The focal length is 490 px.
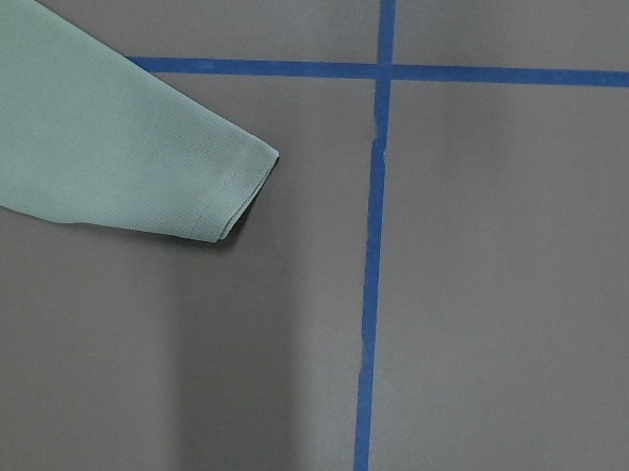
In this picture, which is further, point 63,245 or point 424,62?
point 63,245

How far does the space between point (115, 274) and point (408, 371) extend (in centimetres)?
21.6

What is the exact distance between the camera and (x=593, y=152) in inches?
12.65

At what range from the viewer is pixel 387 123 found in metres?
0.331

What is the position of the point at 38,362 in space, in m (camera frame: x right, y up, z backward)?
(-0.198, -0.091, -0.357)

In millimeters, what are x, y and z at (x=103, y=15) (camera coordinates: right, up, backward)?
(-145, 151, -342)

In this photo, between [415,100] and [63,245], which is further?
[63,245]

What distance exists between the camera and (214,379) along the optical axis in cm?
34.8

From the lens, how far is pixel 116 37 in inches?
13.46

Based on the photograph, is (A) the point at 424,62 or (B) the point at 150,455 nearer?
(A) the point at 424,62

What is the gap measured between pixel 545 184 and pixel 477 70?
0.088 m

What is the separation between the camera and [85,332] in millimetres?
354

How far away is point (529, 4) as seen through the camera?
1.049ft

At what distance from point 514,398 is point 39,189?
1.183 feet

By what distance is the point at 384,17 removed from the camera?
0.327 metres

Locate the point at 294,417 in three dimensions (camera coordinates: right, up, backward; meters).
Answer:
(-0.014, -0.128, -0.345)

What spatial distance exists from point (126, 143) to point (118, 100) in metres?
0.030

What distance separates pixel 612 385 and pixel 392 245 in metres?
0.177

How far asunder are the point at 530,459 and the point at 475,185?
0.193 metres

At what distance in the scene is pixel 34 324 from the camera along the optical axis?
1.169 ft

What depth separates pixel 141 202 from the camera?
345mm
